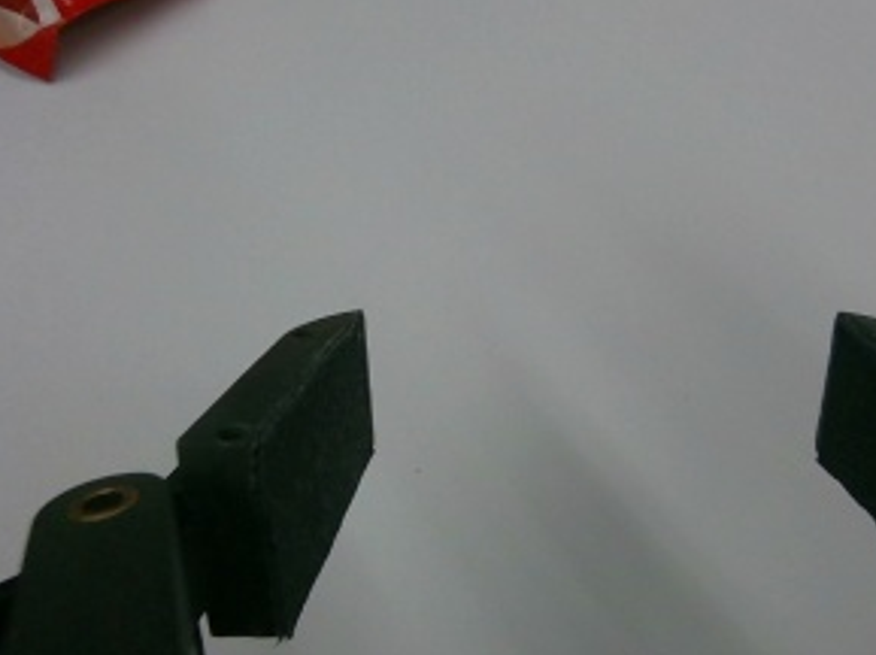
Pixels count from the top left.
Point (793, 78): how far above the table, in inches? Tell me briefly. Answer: It's 0.0 inches up.
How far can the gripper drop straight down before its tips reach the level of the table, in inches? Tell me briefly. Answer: The tips are 2.2 inches up.
